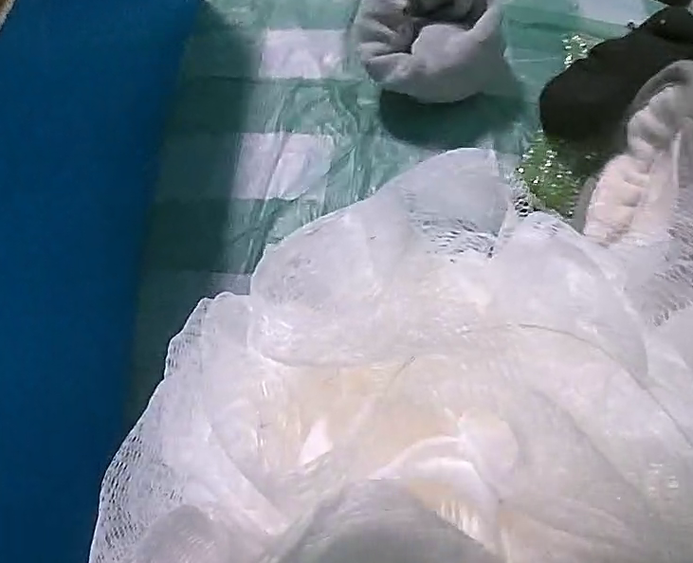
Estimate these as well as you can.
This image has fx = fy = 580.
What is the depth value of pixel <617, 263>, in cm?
Its depth is about 10.6 cm.
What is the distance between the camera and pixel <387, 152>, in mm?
218 mm or so.
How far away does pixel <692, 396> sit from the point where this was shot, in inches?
Depth: 3.3 in.
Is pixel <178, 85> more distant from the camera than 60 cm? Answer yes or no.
No.
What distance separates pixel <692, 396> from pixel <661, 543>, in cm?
Just about 2.6 cm.
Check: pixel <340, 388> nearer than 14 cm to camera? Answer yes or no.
Yes.
